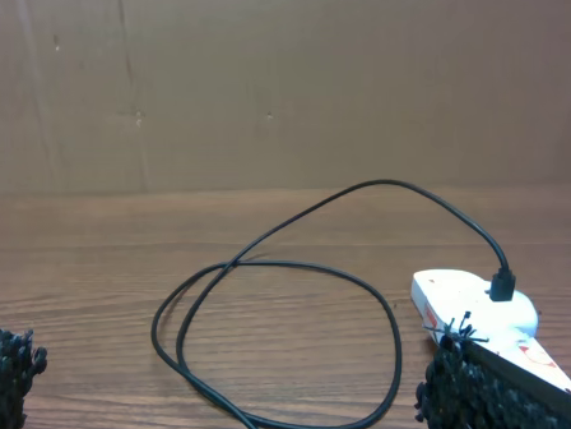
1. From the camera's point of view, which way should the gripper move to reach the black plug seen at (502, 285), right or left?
right
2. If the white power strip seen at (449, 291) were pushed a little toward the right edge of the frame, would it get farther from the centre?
yes
